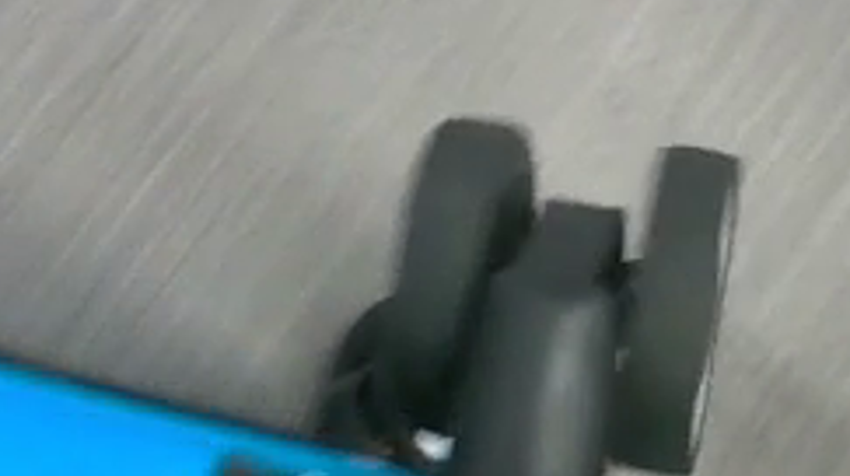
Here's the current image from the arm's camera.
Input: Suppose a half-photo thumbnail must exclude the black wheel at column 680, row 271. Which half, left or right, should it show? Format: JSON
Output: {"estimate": "left"}
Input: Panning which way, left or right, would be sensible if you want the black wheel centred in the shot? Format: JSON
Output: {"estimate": "right"}
